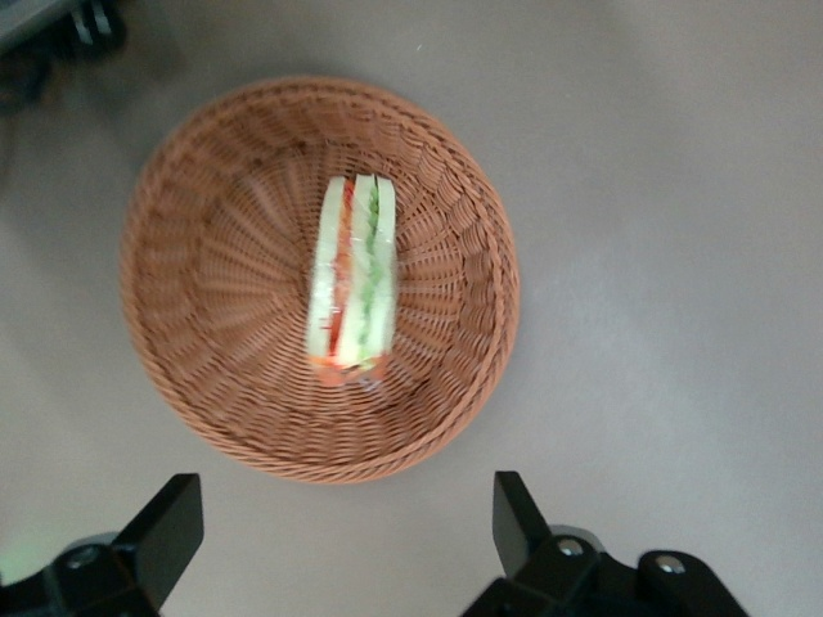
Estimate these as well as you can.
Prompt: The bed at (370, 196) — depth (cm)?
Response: no bed in this image

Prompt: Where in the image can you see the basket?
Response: (264, 283)

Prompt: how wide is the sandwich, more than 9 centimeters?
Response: no

